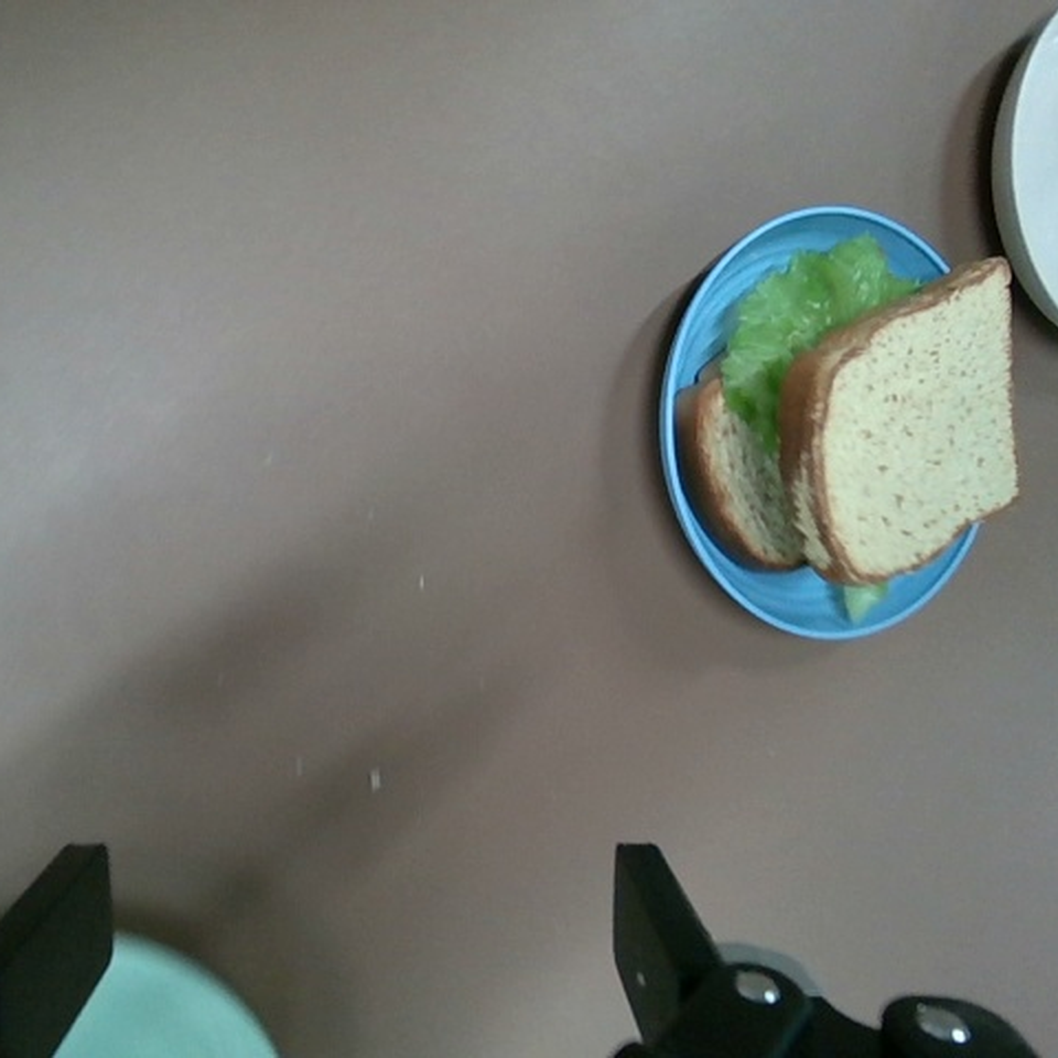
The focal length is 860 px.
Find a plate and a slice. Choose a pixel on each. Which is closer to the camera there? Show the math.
Plate: pixel (796, 600), depth ≈ 40.5 cm
Slice: pixel (900, 406), depth ≈ 34.8 cm
Compare the depths: 34.8 < 40.5
Answer: slice
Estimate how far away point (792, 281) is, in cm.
38.3
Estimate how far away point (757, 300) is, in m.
0.38
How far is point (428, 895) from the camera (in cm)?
35.9
